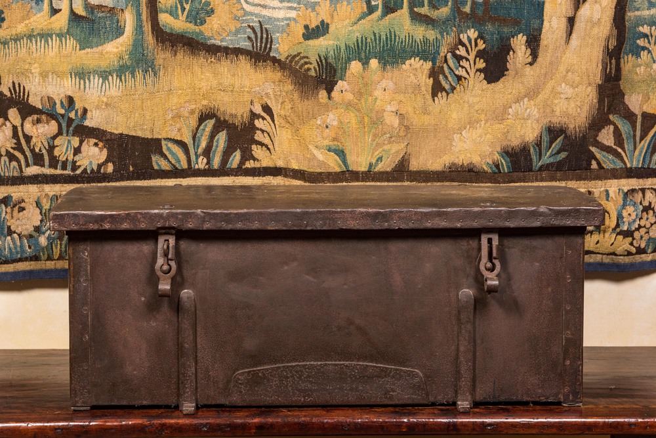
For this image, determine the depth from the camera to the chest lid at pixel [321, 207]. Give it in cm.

Its depth is about 207.4 cm.

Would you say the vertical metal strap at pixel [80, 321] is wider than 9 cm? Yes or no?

No.

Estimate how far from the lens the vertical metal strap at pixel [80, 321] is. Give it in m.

Roughly 2.072 m from the viewpoint.

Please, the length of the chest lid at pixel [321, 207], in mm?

Maybe 994 mm.

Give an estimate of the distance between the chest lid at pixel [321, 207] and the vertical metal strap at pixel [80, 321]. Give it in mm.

I'd say 483 mm.

